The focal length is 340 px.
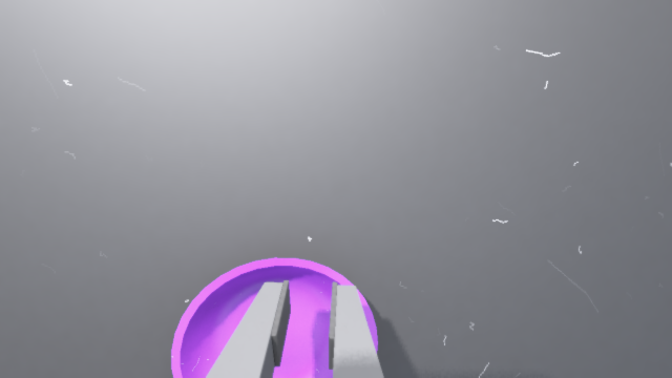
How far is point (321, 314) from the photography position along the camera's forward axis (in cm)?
14.8

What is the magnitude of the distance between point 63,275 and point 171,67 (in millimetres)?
92

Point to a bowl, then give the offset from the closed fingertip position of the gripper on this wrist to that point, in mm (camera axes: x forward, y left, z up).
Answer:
(235, 298), offset (30, 33, -10)

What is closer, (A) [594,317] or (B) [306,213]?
(B) [306,213]

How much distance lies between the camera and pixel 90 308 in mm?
135

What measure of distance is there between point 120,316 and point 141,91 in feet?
0.298

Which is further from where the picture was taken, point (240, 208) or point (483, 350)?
point (483, 350)

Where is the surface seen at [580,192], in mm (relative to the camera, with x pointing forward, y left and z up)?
(164, -120, -2)

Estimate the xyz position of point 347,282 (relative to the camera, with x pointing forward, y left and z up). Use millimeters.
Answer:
(130, -4, -36)

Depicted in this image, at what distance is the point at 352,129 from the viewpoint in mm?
141

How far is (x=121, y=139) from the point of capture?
0.127 metres

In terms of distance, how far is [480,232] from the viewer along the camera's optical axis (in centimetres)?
15.9

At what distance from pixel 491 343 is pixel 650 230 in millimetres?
102

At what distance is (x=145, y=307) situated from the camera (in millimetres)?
139

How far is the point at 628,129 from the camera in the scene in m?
0.163

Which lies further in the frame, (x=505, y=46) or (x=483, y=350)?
(x=483, y=350)

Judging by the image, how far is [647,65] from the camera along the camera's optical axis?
0.160 meters

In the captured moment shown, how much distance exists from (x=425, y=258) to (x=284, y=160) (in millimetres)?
79
